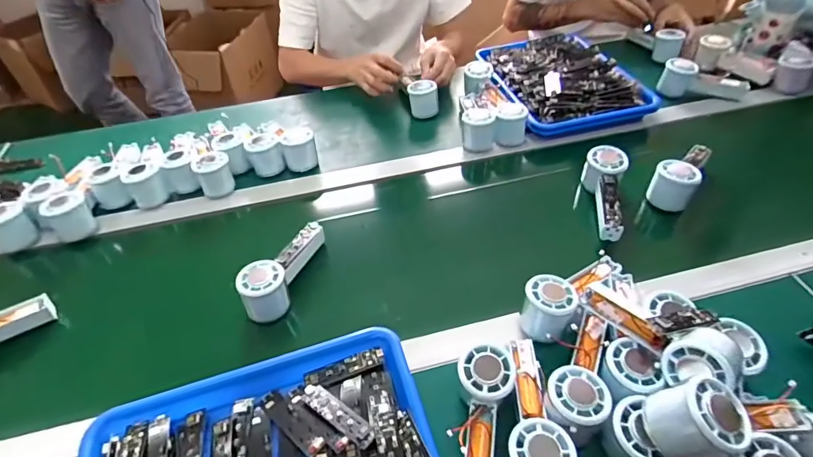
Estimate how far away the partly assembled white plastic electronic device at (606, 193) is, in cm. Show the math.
Edge pixels: (608, 145), (600, 240)
Actual span ≈ 14.5 cm
Span in the image = sqrt((608 - 600)^2 + (240 - 145)^2) = 95 px
Focal length ≈ 450 px
Depth = focal length * actual span / span in the image = 450 * 14.5 / 95 = 68.7 cm
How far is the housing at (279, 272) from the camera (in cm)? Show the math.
Edge pixels: (238, 294), (324, 235)
Actual span ≈ 14.2 cm
Span in the image = sqrt((324 - 238)^2 + (294 - 235)^2) = 104 px
Depth = focal length * actual span / span in the image = 450 * 14.2 / 104 = 61.4 cm
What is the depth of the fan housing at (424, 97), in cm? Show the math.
Edge pixels: (422, 79), (422, 119)
Actual span ≈ 8.0 cm
Span in the image = 119 - 79 = 40 px
Depth = focal length * actual span / span in the image = 450 * 8.0 / 40 = 90.0 cm
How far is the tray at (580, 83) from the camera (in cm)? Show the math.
Edge pixels: (476, 55), (660, 103)
Actual span ≈ 39.0 cm
Span in the image = sqrt((660 - 476)^2 + (103 - 55)^2) = 190 px
Depth = focal length * actual span / span in the image = 450 * 39.0 / 190 = 92.4 cm
